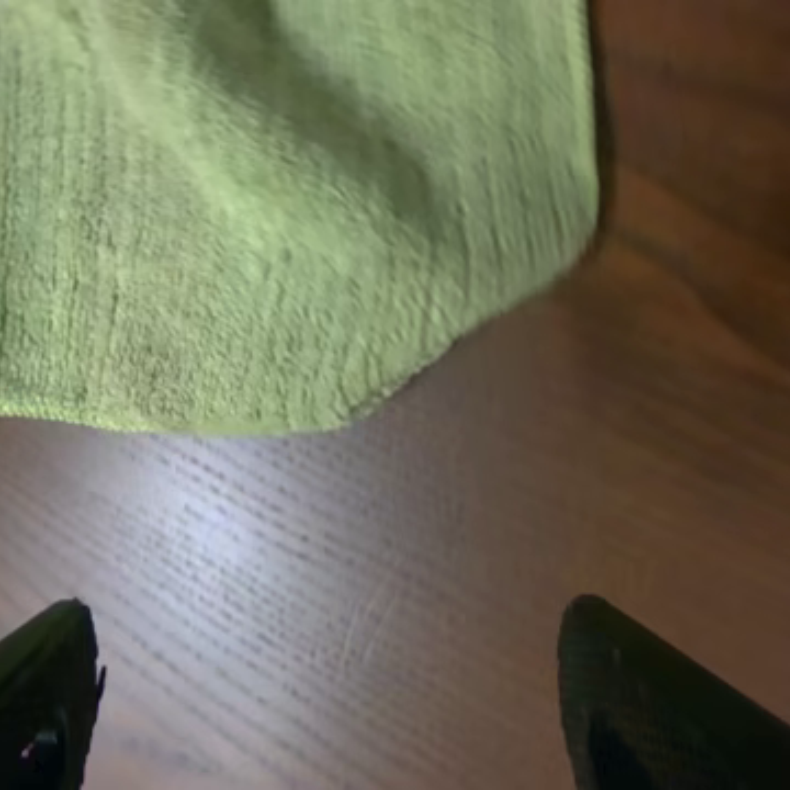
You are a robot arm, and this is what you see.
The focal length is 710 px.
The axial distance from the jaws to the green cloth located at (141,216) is 133 mm.
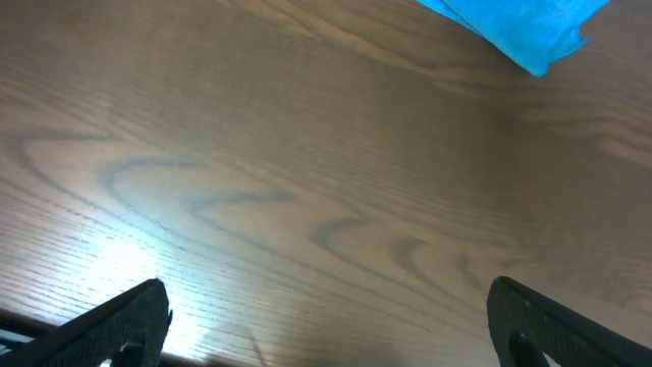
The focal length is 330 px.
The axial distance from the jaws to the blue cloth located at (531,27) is 333 mm.
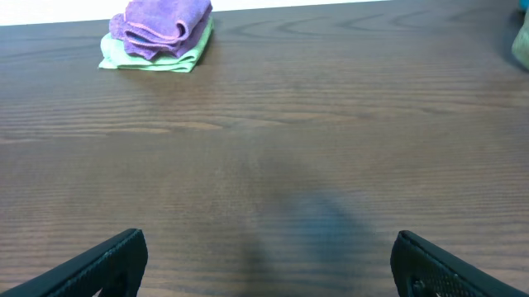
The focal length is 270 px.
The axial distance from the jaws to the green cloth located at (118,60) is 348 mm.
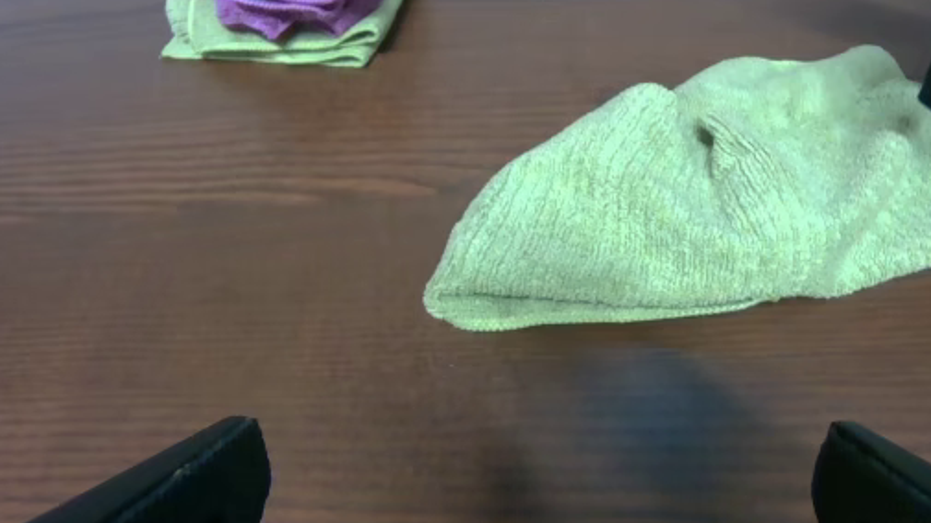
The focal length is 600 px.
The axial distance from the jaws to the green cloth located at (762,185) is 175 mm.
